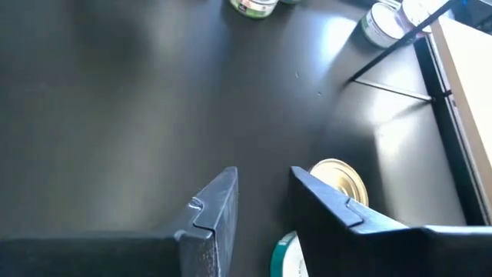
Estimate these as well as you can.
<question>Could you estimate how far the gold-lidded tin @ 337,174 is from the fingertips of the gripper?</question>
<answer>Around 220 millimetres, I'd say.</answer>
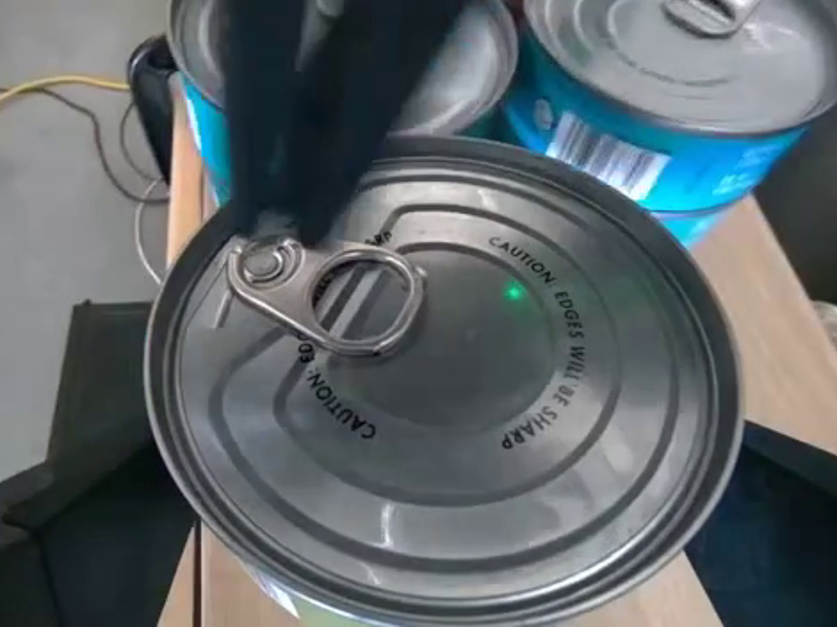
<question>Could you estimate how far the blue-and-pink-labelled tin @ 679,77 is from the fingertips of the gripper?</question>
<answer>Around 102 millimetres, I'd say.</answer>
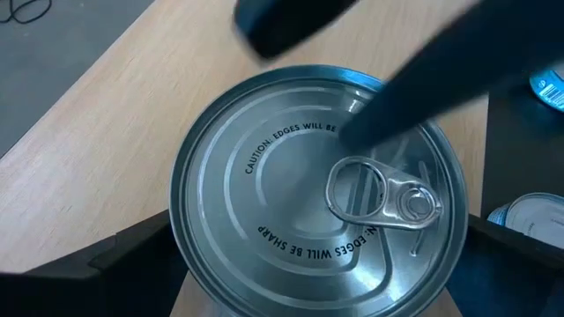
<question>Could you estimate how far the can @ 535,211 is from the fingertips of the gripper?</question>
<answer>Around 228 millimetres, I'd say.</answer>
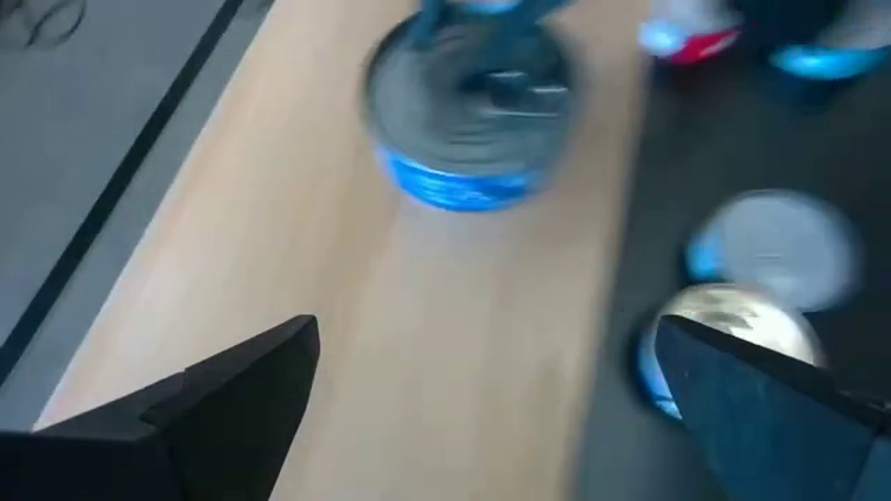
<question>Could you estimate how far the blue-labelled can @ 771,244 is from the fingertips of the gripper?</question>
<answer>Around 271 millimetres, I'd say.</answer>
